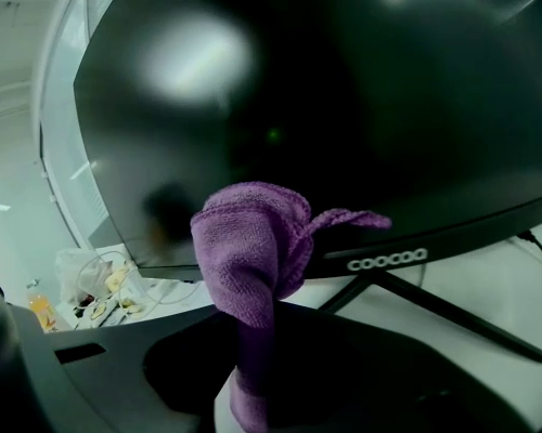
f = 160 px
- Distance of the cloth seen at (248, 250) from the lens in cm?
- I'd say 8 centimeters.
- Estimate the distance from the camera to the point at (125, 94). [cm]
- About 9 centimeters from the camera.
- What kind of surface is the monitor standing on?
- A white tabletop
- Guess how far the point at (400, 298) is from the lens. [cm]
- Approximately 15 centimeters.
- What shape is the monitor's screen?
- A wide rectangle
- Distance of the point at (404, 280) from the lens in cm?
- 15 centimeters or so.
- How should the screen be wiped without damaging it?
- Gently, with light pressure
